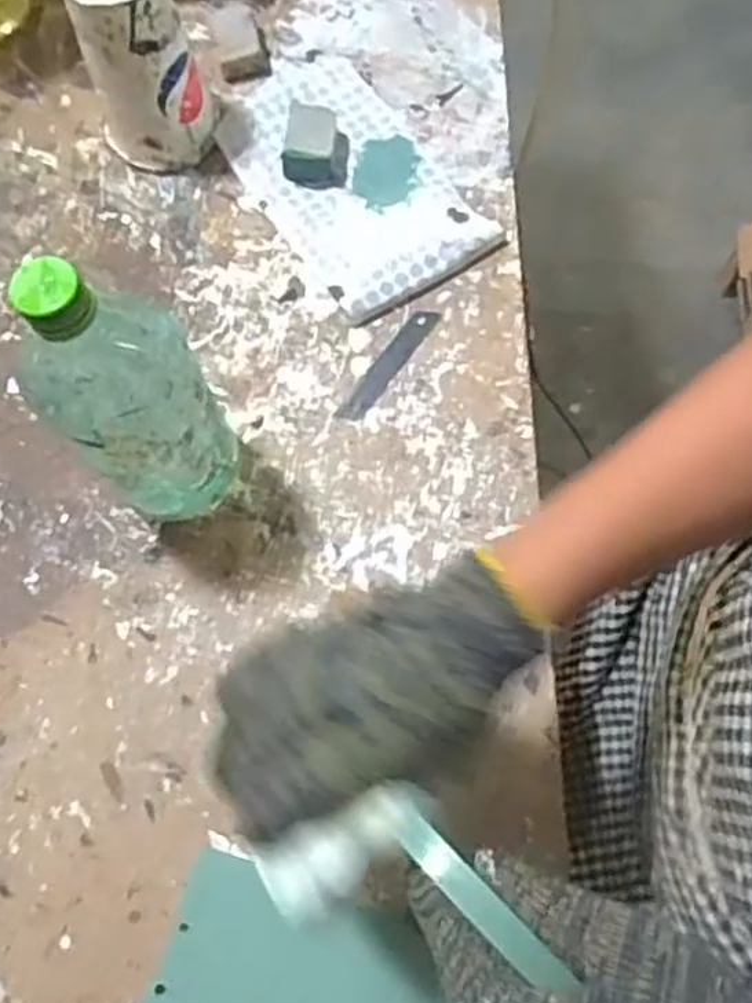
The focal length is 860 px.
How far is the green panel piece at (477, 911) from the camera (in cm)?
30.3
